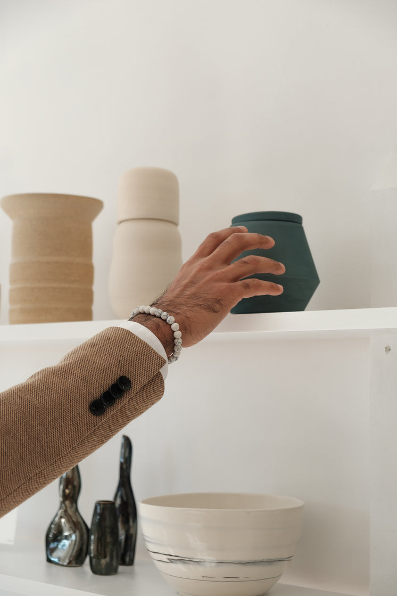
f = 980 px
[request] Wider than 0.08 meters? I mean the teal ceramic jar at (284, 254). Answer yes or no.
[reply] yes
[request] How much length does the teal jar lid at (267, 217) have? I need it in meters.
[reply] 0.09
[request] How wide is the cream vase lid at (148, 195) where the fingers would close on it? I need it in meters.
[reply] 0.09
[request] Quick one: is the small dark glass vase at (126, 506) under 0.07 meters wide? Answer yes or no.
[reply] yes
